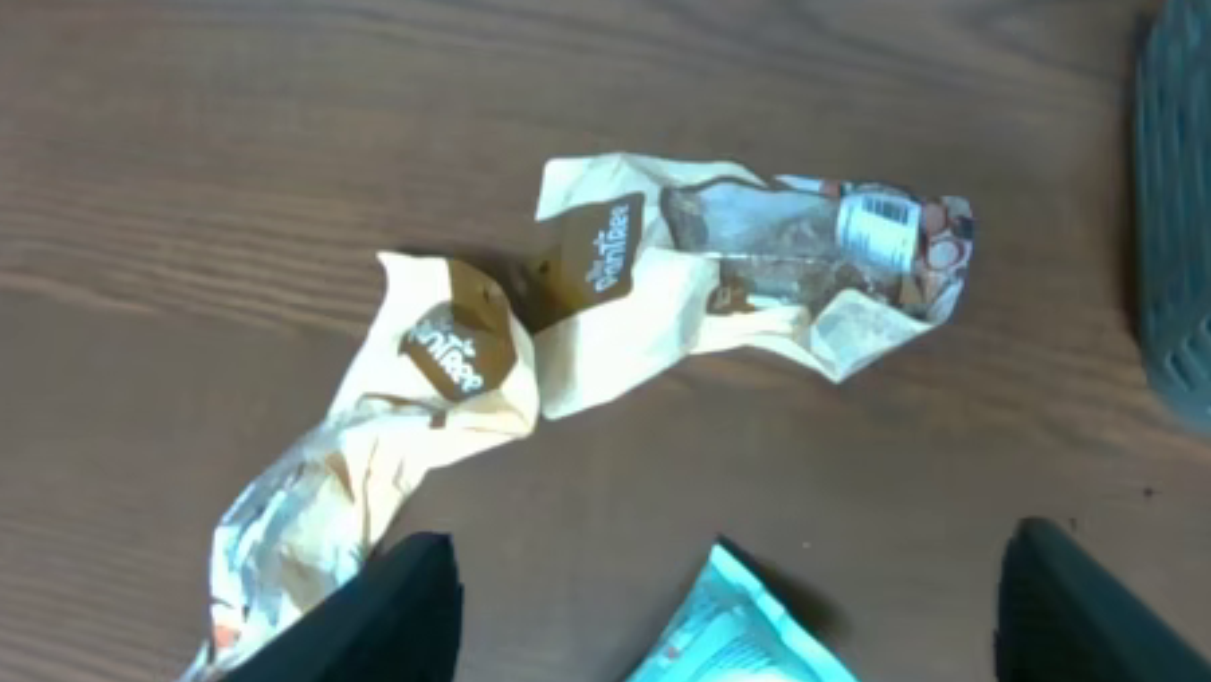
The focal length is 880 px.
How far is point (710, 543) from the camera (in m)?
0.401
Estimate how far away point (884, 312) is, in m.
0.376
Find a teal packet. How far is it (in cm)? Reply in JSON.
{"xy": [737, 675], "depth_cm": 34.2}
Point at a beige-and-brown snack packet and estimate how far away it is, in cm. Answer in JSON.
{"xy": [707, 259], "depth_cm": 40.2}
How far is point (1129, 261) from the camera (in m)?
0.445
